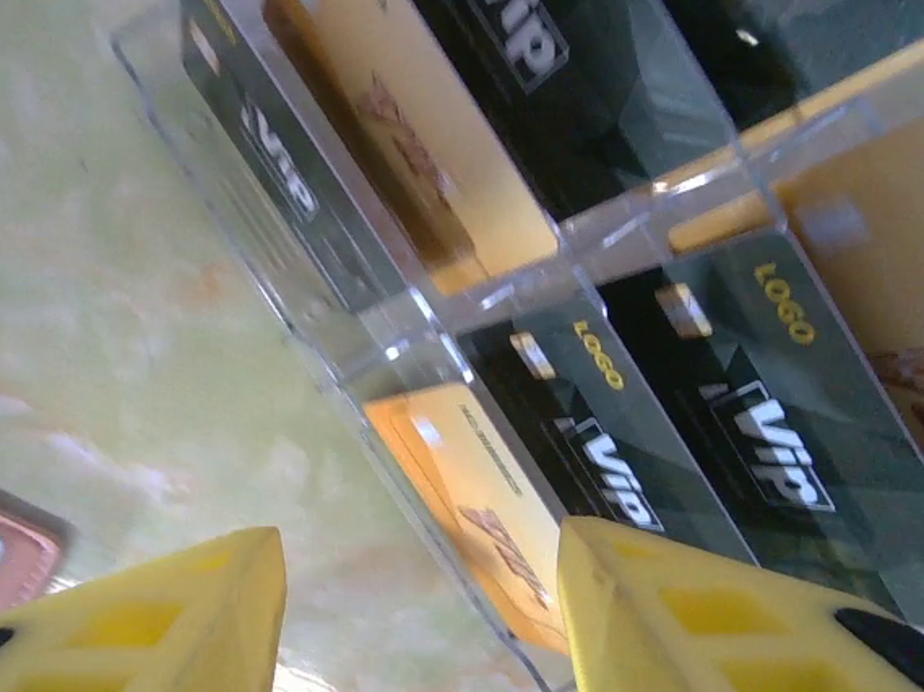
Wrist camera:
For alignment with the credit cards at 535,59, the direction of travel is right.
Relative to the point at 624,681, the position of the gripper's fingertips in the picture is higher.
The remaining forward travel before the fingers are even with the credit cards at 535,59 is 0.057 m.
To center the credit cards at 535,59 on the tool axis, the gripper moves 0.022 m to the right and 0.064 m up.
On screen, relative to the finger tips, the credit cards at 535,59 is higher.
